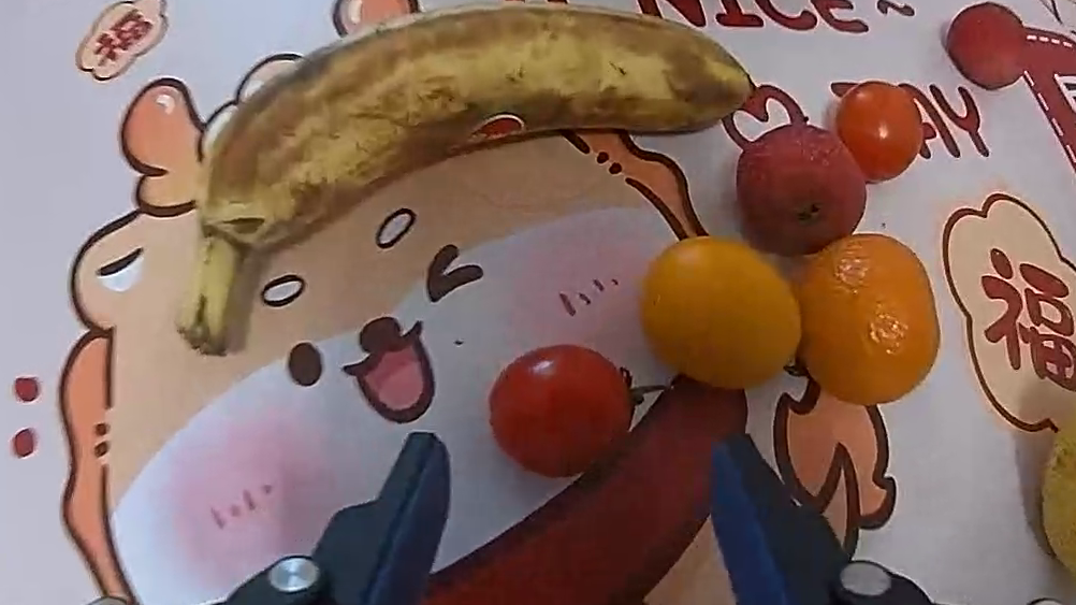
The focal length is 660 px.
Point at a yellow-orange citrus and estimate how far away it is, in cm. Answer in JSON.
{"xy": [718, 311], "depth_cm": 13.5}
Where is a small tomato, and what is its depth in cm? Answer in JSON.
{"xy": [562, 409], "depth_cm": 12.6}
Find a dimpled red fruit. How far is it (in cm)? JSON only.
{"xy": [800, 189], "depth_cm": 15.0}
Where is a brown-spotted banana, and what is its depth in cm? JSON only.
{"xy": [456, 92], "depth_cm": 14.5}
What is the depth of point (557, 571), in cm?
13.3
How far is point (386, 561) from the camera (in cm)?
8.0
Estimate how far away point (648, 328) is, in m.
0.14
